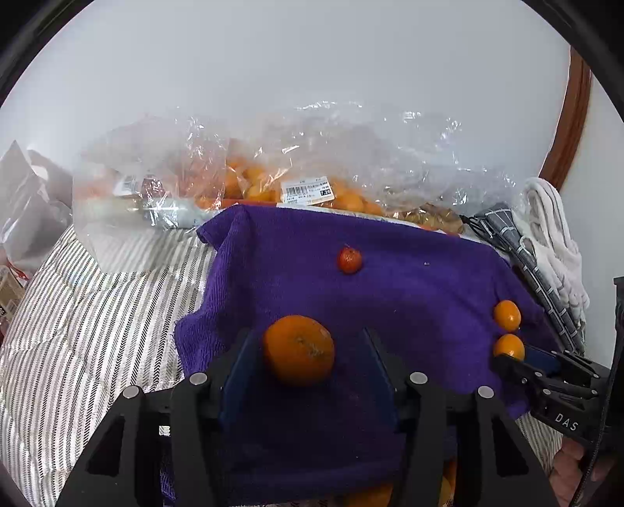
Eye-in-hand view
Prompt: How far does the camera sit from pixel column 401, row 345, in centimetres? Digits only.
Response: 16.5

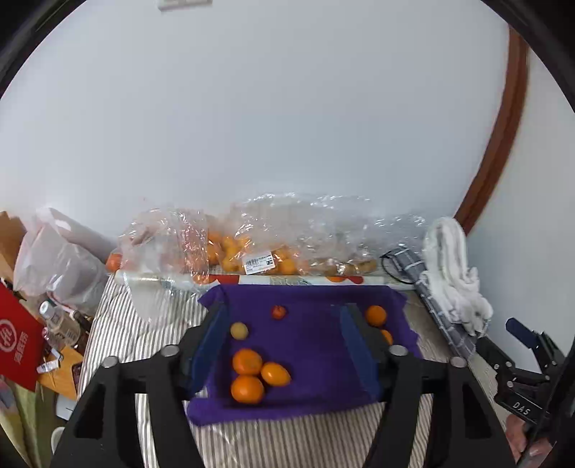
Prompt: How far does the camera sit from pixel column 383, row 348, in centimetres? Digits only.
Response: 7.4

